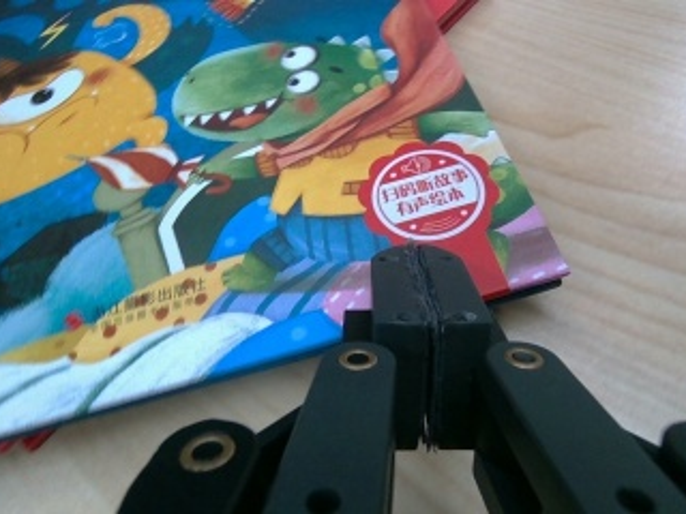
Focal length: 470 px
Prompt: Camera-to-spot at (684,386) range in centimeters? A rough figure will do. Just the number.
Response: 11

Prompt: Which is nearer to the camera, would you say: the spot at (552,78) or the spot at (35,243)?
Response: spot at (35,243)

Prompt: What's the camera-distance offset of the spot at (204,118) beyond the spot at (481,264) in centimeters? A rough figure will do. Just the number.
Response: 6

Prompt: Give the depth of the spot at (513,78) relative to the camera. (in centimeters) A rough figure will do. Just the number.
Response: 17

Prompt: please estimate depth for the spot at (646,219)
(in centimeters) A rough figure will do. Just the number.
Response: 13

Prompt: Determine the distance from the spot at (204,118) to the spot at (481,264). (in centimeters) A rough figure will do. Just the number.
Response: 11

